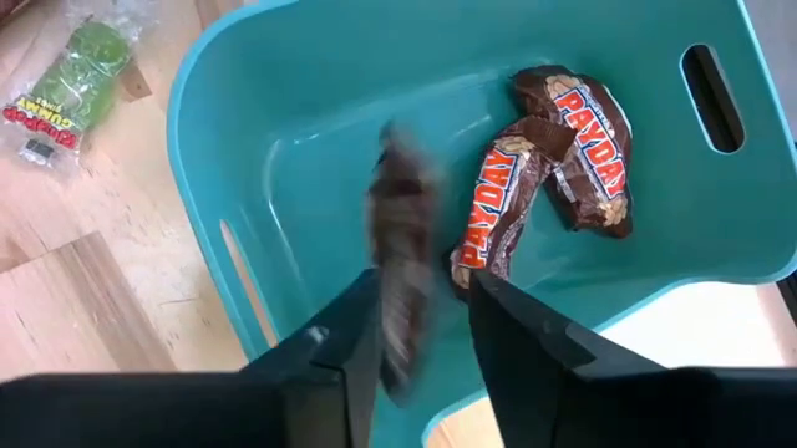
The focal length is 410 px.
Should a rope on the dark brown candy bar at 563,97 be pulled rightwards to centre it in the frame? Format: JSON Answer: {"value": "no"}
Does dragging the dark brown candy bar at 563,97 rightward take it away from the middle of the image? Format: JSON Answer: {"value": "yes"}
